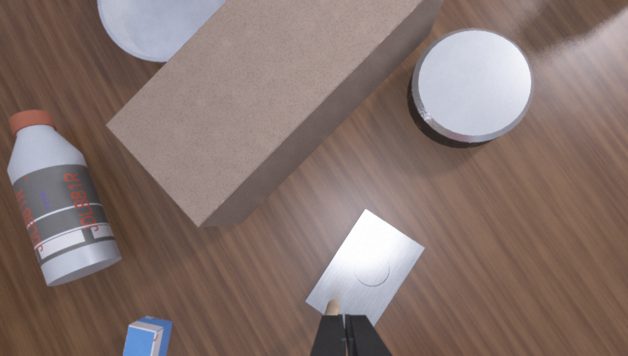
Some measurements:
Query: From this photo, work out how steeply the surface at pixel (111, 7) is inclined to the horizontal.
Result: 76°.
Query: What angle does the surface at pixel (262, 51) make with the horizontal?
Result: 0°.
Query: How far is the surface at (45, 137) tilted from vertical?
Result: 32°.
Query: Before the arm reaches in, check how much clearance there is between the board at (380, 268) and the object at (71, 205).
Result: 15.5 cm.
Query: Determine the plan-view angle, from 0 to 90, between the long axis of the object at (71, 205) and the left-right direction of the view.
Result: 65°.
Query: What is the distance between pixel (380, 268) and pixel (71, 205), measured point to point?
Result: 24.3 cm.
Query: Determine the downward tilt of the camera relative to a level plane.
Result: 82°.
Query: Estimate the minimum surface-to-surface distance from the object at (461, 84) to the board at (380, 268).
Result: 7.4 cm.
